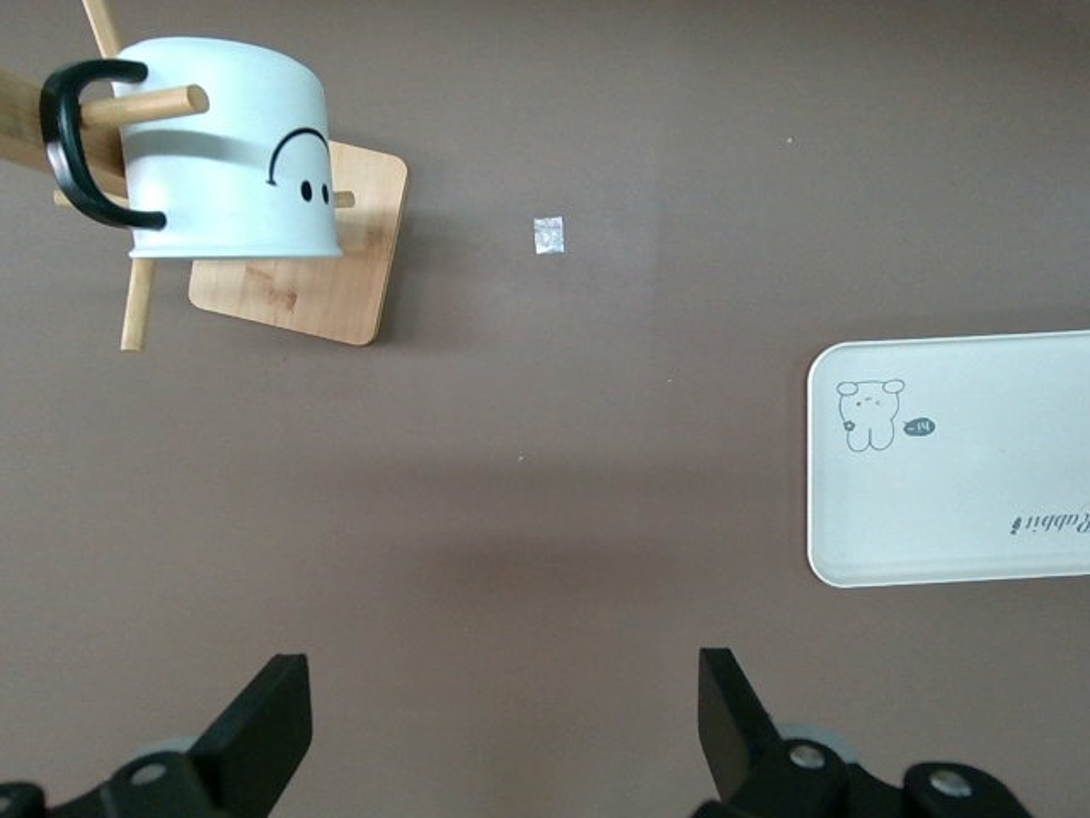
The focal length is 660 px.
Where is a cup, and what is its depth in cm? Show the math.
Location: (229, 179)
Endpoints: (188, 37), (191, 257)
Apparent span = √((191 − 188)² + (257 − 37)²) = 220 px
Actual span ≈ 8.0 cm
Depth = focal length × actual span ÷ apparent span = 660 × 8.0 ÷ 220 = 24.0 cm
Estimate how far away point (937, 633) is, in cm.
60.4
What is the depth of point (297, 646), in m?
0.603
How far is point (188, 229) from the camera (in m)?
0.260
